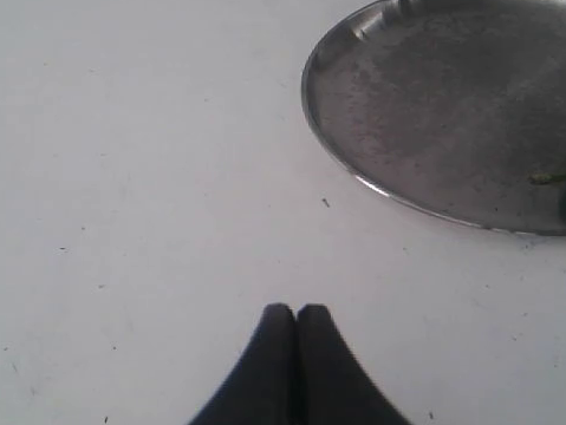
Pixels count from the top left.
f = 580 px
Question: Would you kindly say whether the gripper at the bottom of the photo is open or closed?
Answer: The gripper appears to be closed, as its two dark fingers are together.

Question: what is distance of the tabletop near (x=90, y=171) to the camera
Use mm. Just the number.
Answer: 339

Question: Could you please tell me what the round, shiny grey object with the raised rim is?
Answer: It looks like a round metal tray or plate.

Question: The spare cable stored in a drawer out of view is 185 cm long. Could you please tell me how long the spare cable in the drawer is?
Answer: The spare cable is 185 cm long.

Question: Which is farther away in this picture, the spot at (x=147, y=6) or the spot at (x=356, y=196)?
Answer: spot at (x=147, y=6)

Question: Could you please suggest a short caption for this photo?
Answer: Metal tray on a speckled white surface

